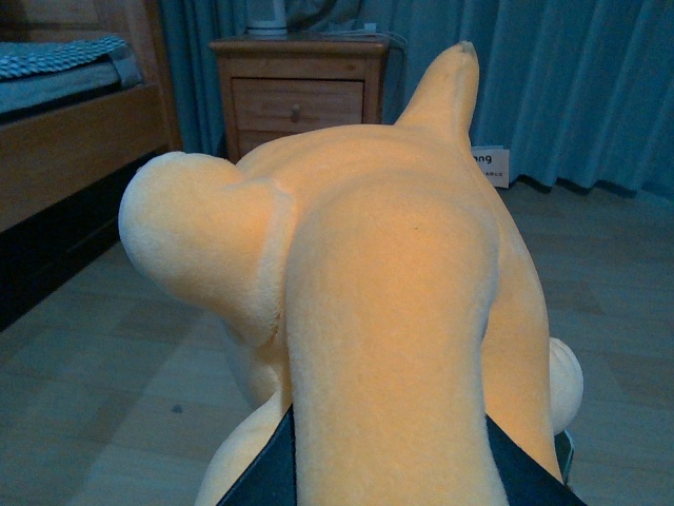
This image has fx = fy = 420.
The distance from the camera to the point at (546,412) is 0.121 metres.
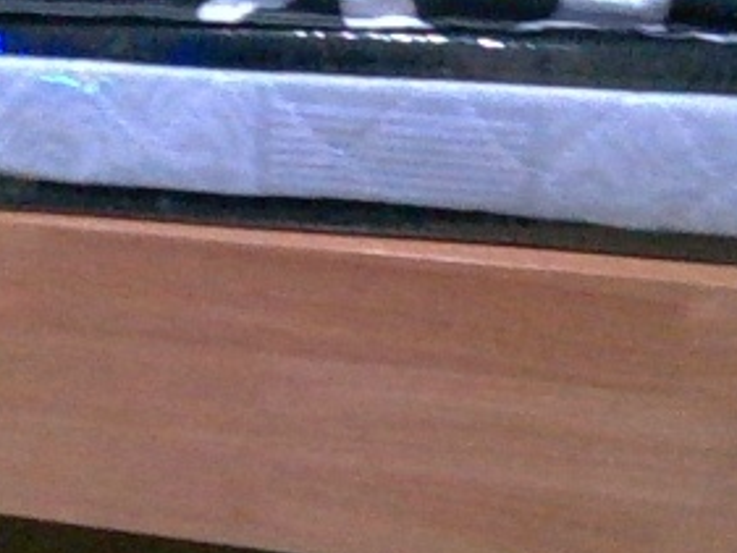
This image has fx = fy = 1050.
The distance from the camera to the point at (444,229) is 0.397 metres.
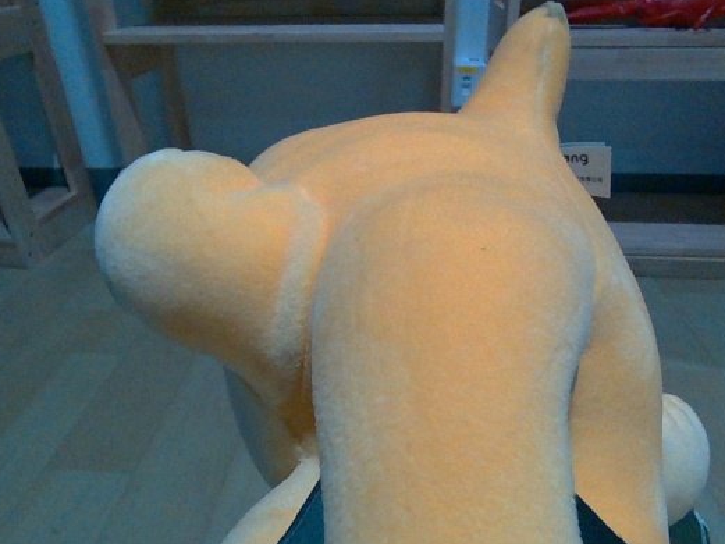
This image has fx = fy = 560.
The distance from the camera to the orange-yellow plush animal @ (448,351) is 0.062 metres.
